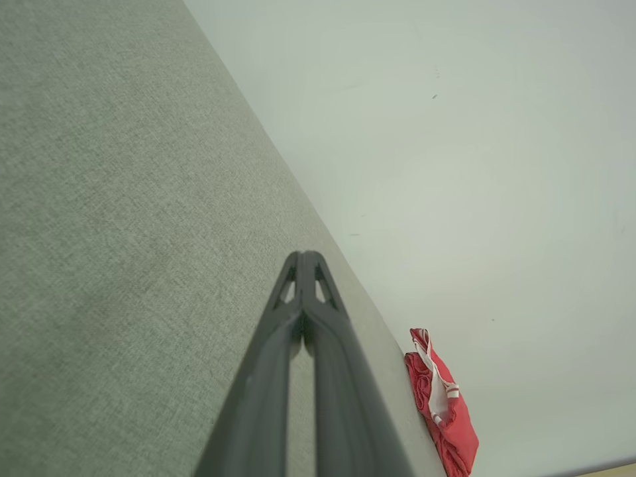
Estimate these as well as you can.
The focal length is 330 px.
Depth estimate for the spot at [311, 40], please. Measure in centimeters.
approximately 42 cm
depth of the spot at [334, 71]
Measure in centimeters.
approximately 43 cm
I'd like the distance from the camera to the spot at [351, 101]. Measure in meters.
approximately 0.44 m
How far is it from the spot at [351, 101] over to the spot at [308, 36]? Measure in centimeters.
approximately 10 cm
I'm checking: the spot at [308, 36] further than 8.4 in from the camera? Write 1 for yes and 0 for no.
1
